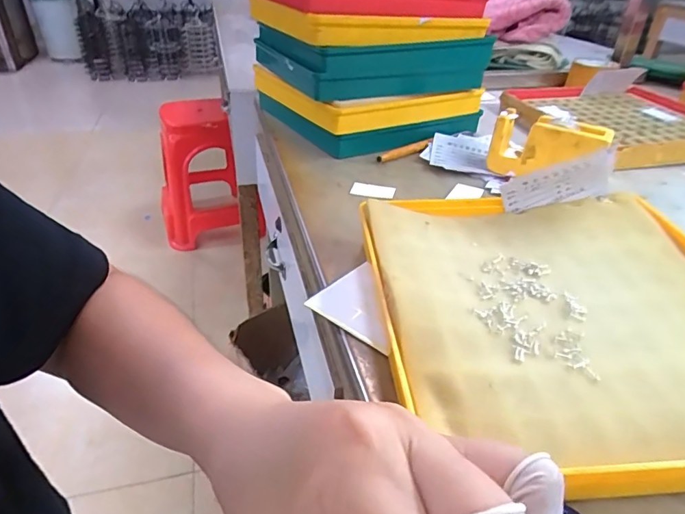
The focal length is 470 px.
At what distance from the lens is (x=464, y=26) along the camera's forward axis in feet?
2.091

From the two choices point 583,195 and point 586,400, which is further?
point 583,195

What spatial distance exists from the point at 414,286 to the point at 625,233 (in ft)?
0.697

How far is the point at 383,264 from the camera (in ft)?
1.159

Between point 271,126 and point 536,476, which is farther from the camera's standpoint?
point 271,126

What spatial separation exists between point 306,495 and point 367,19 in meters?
0.588

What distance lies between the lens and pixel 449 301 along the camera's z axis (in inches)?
13.16

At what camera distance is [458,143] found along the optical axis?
661 millimetres

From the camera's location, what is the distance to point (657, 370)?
0.958ft

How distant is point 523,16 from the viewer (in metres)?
1.000

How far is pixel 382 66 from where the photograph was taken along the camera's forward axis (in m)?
0.605

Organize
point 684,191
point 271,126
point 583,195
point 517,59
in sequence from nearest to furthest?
1. point 583,195
2. point 684,191
3. point 271,126
4. point 517,59

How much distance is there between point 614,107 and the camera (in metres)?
0.814

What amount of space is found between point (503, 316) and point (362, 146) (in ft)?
1.242

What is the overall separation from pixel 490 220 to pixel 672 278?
147 mm

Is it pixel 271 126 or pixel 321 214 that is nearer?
pixel 321 214

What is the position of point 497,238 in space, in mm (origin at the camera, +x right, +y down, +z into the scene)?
(138, -17, 415)

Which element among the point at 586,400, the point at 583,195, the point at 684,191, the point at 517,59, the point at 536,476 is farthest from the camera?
the point at 517,59

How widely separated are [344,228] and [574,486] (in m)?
0.303

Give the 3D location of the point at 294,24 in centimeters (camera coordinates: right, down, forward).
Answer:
(-6.2, -30.2, 60.4)

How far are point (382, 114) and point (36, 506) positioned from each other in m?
0.543

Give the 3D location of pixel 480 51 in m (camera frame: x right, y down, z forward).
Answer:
(0.192, -0.288, 0.653)

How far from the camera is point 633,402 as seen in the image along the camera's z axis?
0.913 feet
